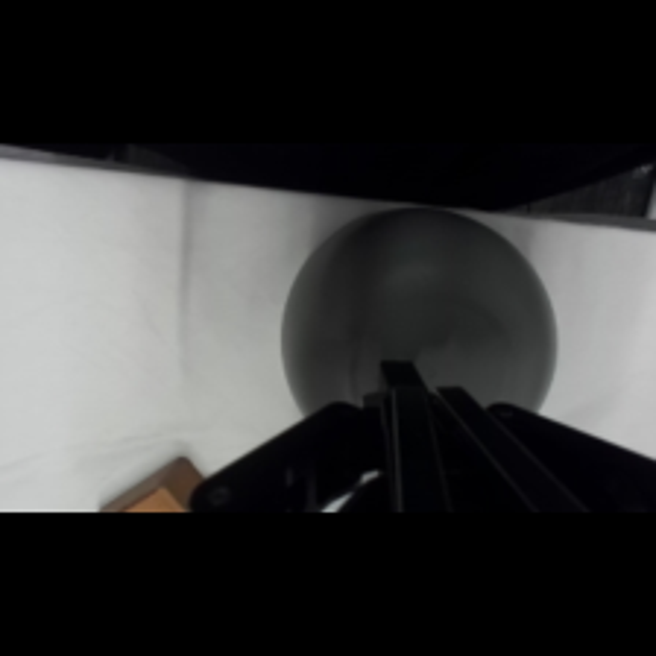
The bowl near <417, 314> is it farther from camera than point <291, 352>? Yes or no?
No

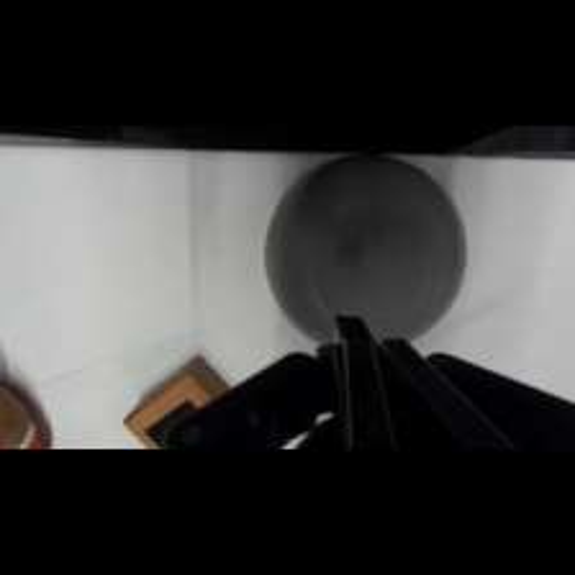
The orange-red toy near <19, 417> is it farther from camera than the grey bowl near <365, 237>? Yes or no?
Yes

